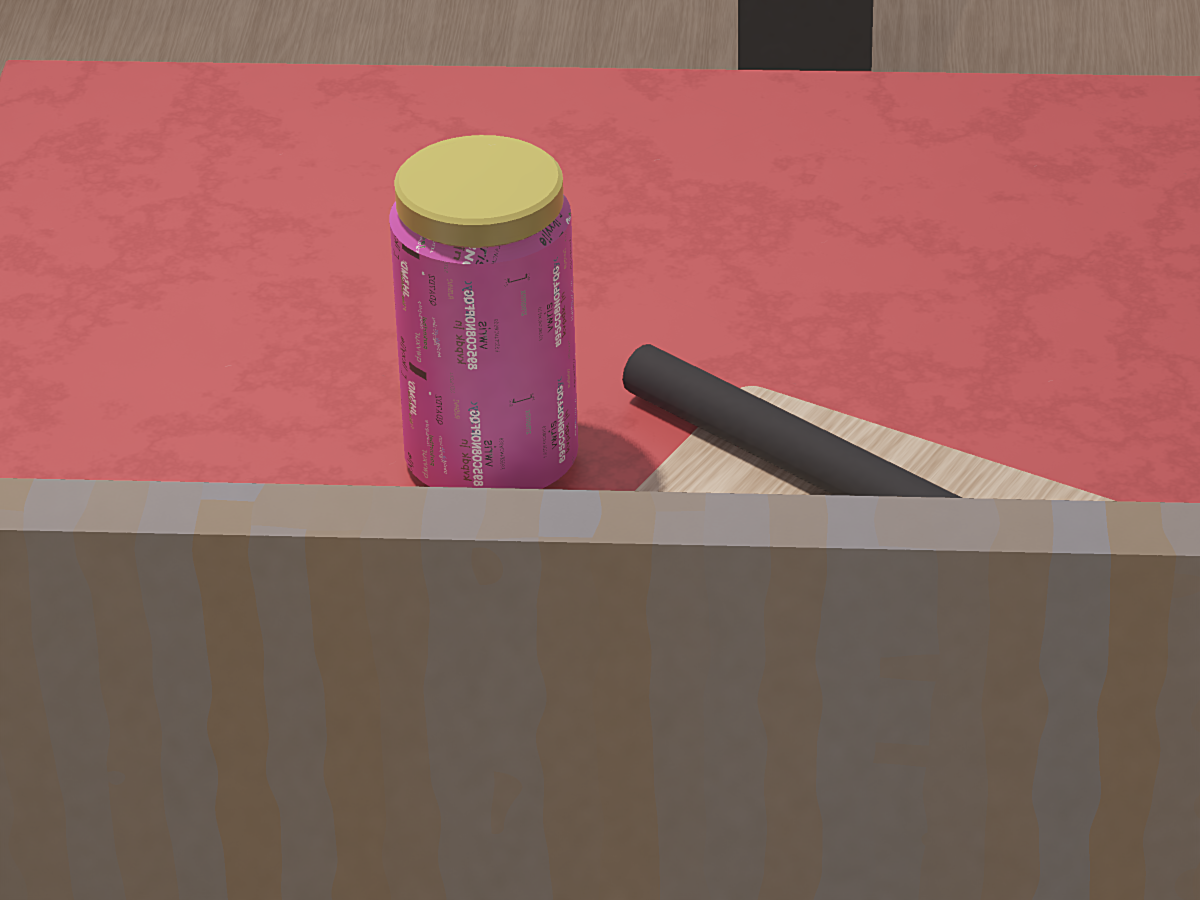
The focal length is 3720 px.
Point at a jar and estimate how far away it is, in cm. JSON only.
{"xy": [485, 314], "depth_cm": 163.1}
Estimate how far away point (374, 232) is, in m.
1.887
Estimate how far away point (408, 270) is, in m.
1.635
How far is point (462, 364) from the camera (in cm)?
164.7
